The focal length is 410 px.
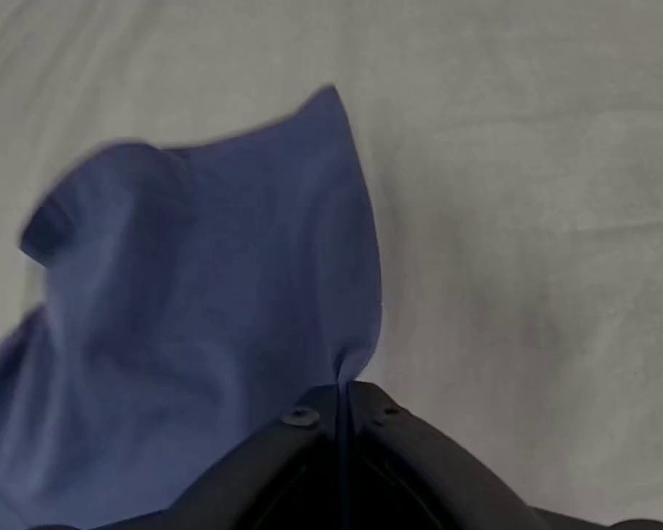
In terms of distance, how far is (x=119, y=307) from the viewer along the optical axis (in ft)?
0.47

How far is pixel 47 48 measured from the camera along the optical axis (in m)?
0.25

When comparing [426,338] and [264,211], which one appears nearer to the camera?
[426,338]

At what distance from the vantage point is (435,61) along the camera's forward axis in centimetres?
18.3

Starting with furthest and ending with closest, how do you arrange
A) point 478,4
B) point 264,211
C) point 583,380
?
point 478,4
point 264,211
point 583,380

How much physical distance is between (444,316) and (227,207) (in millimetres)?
92

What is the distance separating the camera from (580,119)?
0.16 meters

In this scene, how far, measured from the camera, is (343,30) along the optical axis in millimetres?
202

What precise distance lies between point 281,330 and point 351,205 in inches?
2.03

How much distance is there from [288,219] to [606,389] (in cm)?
12.8

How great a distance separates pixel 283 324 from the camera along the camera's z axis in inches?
5.50

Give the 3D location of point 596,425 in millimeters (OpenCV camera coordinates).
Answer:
(84, 55, 112)

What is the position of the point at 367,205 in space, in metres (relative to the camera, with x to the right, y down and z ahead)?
(0.013, -0.022, 0.152)

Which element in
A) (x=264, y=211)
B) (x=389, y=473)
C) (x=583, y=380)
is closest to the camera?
(x=389, y=473)

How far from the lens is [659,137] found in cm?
14.8

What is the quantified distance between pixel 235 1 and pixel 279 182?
16.4 cm

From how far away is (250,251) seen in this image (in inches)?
5.94

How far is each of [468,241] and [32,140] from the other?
0.24 metres

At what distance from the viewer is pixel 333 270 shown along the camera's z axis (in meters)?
0.14

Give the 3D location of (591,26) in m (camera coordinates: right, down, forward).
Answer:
(0.154, -0.136, 0.184)

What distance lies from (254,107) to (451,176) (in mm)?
97

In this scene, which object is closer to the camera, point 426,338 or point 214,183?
point 426,338

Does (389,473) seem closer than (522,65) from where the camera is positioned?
Yes
